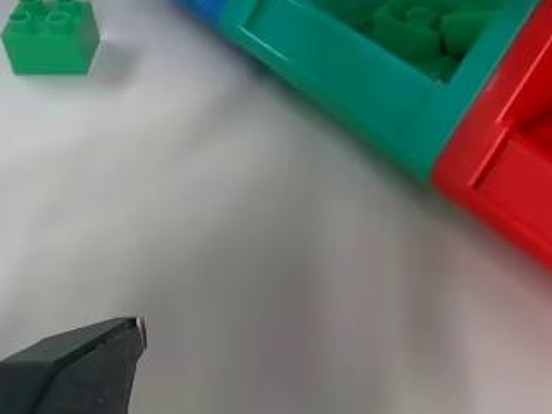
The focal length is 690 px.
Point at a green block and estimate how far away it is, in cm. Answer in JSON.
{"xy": [52, 37], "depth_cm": 28.6}
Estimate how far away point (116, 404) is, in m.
0.092
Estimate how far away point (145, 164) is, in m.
0.269
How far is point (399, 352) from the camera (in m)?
0.211
